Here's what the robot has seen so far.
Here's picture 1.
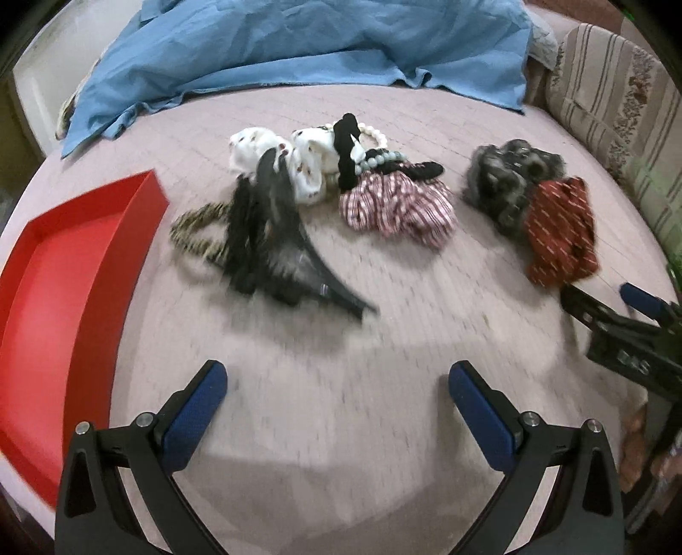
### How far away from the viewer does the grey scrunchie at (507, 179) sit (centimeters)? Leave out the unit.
13.9

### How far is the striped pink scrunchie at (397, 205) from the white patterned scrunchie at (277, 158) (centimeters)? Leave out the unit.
7.1

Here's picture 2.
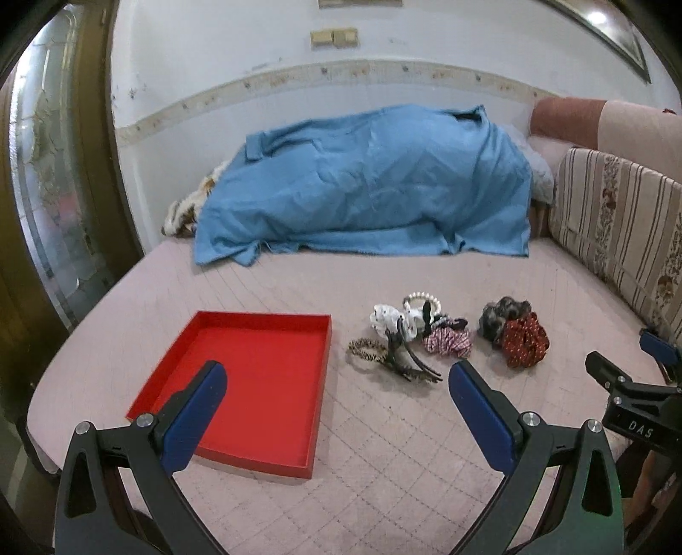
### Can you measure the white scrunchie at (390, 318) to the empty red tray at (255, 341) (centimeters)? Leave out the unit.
20.7

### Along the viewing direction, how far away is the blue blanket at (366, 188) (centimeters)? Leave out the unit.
61.2

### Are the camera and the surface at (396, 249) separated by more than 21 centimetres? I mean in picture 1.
no

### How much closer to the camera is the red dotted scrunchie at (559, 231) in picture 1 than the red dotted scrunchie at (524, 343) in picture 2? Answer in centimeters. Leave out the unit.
18.0

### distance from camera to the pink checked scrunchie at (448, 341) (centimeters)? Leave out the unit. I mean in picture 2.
33.4

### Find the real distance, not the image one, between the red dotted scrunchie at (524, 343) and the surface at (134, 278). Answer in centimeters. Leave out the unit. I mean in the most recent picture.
92.7

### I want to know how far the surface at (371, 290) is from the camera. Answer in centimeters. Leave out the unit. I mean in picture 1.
13.7

